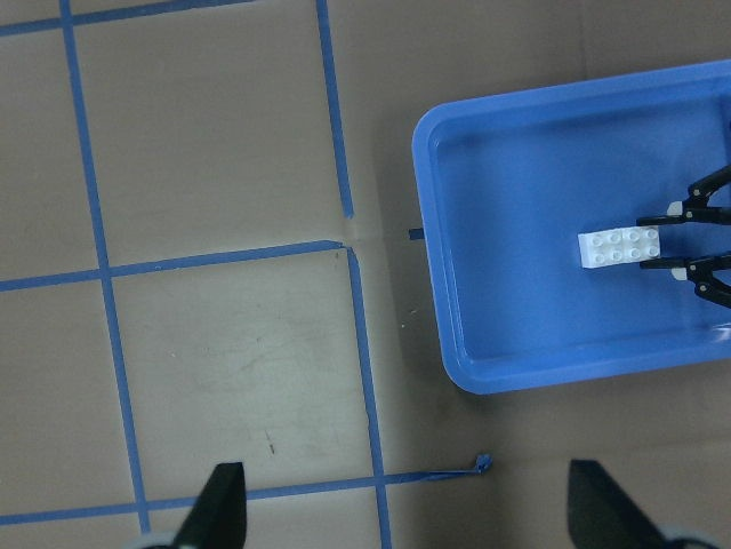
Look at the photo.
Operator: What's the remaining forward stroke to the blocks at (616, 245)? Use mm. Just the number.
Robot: 330
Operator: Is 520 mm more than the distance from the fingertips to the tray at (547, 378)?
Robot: Yep
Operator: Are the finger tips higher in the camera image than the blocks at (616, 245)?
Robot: Nope
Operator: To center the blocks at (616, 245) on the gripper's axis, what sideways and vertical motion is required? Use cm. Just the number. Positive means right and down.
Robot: (21, -5)
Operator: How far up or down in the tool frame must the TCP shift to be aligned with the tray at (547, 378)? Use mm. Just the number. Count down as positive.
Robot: 70
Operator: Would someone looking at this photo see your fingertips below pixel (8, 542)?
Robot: Nope
